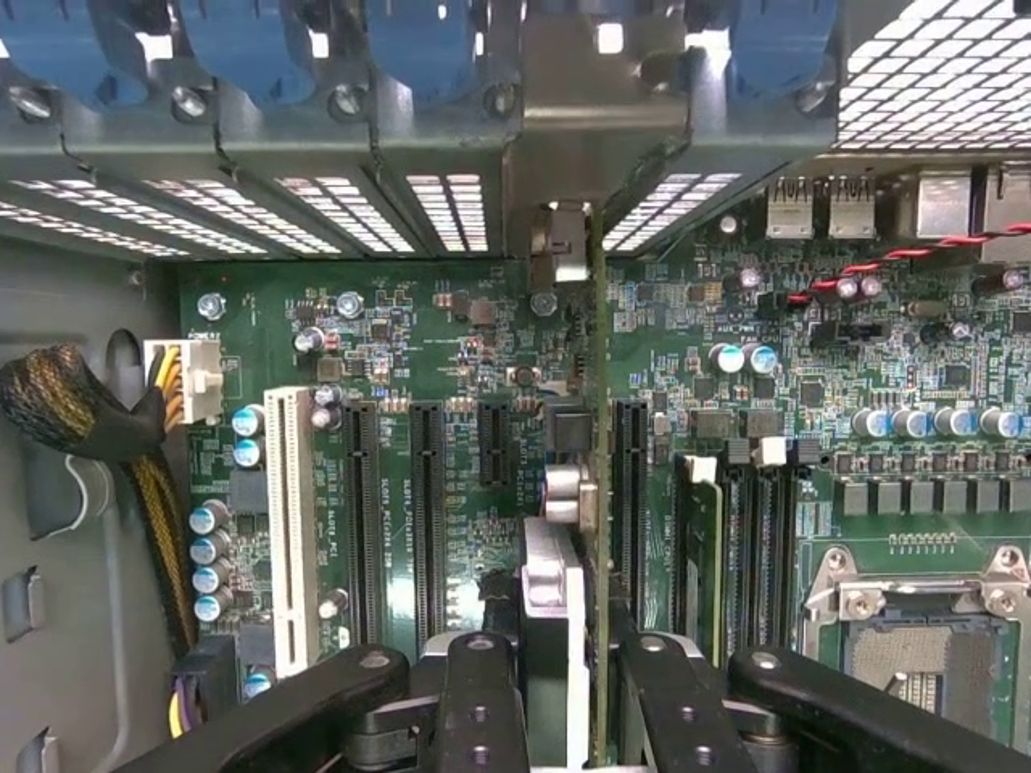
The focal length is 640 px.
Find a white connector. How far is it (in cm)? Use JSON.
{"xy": [198, 353], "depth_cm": 17.7}
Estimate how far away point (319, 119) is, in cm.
8.3
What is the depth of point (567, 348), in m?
0.193
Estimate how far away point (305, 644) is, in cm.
18.8
